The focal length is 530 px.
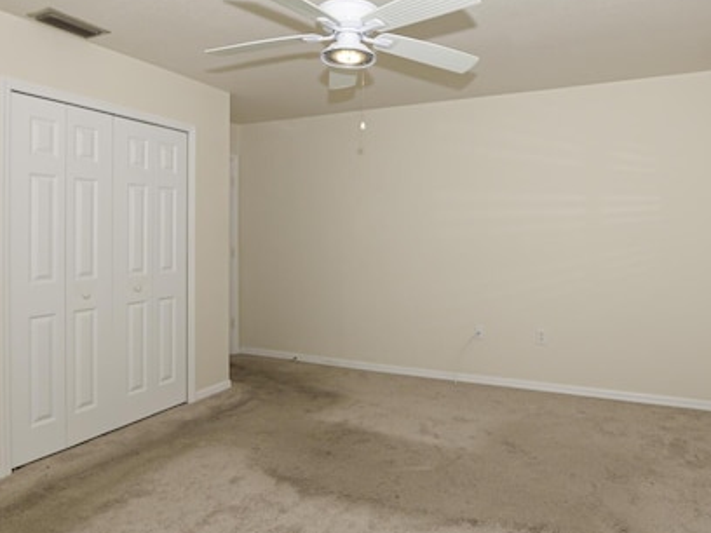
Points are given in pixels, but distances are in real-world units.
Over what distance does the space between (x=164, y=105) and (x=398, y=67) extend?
1.71 metres

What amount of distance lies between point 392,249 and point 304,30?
2.43 m

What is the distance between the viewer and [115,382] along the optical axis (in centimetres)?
365

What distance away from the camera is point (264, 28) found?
297cm

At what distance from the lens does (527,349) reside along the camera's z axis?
4.40 meters

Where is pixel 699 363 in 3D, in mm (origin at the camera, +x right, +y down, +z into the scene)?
(2560, 715, 3811)

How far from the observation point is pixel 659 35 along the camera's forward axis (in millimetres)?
2941

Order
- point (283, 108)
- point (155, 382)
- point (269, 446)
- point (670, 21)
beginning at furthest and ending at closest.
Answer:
point (283, 108), point (155, 382), point (269, 446), point (670, 21)

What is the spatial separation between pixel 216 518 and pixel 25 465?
1.32 meters

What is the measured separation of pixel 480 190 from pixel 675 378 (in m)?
2.10

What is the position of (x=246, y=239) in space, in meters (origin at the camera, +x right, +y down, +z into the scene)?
(-1.16, -0.30, 5.76)

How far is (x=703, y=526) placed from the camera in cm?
232

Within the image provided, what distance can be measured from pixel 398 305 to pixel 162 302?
206cm

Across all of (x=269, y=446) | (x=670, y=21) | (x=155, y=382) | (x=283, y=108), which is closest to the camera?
(x=670, y=21)

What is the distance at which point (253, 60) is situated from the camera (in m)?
3.53

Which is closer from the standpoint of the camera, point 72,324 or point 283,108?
point 72,324

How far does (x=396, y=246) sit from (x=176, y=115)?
7.16 ft

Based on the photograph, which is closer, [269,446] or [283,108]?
[269,446]

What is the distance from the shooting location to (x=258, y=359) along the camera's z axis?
18.3ft

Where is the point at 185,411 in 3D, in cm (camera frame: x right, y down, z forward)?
(-123, 105, 402)

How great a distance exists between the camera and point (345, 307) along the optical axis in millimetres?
5232

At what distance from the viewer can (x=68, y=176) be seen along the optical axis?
327 centimetres

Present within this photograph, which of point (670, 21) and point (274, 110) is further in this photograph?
point (274, 110)
